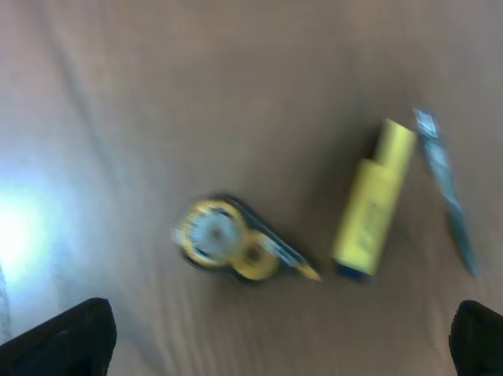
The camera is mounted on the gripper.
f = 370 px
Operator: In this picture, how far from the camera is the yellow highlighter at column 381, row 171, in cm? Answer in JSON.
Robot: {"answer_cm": 26.2}
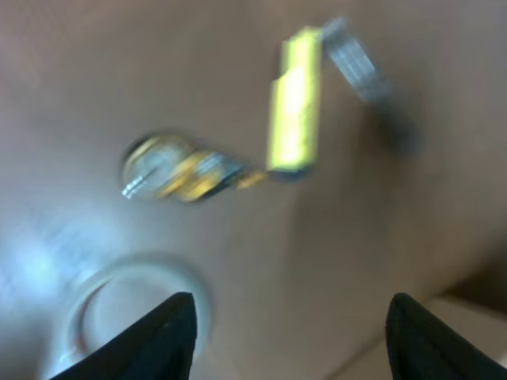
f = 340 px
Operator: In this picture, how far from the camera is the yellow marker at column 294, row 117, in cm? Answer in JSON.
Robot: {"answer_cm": 27.8}
